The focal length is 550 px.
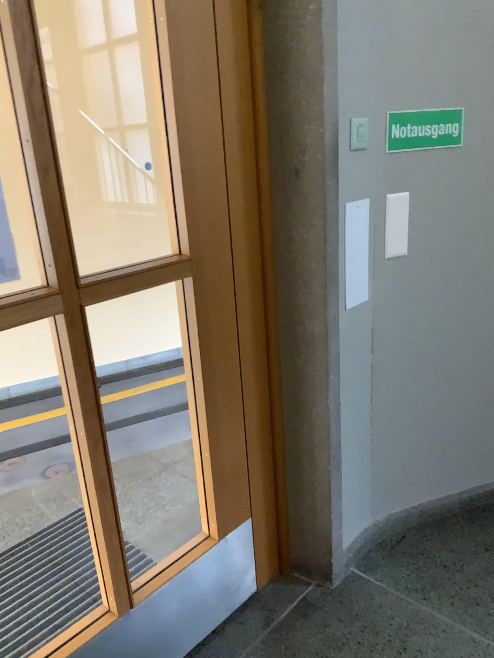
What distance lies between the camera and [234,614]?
1.84 metres

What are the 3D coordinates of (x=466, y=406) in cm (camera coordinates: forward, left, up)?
(216, -87, -33)

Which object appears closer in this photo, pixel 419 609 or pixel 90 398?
pixel 90 398

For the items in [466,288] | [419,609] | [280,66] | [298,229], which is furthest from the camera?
[466,288]

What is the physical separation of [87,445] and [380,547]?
4.20 feet

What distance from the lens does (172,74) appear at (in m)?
1.28

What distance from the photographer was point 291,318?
5.48ft

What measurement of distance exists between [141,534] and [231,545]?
0.56m

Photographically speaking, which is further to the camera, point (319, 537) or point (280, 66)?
point (319, 537)

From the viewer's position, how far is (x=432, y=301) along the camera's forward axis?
77.0 inches

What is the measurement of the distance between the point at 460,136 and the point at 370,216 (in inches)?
16.4

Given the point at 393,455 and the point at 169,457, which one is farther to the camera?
the point at 169,457

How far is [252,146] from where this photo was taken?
152 centimetres

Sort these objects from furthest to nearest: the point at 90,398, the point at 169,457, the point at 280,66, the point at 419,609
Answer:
the point at 169,457 > the point at 419,609 > the point at 280,66 > the point at 90,398

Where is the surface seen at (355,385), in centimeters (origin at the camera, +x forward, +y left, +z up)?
(188, -37, -22)

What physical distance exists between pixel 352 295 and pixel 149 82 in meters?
0.89

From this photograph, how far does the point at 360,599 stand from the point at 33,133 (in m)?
1.71

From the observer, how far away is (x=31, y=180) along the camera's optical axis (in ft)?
3.64

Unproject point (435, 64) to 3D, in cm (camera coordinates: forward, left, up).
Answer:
(170, -58, 80)

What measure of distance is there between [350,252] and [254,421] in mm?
615

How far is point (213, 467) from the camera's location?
1650mm

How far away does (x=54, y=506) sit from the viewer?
2.45 metres

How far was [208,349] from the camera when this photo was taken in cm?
155
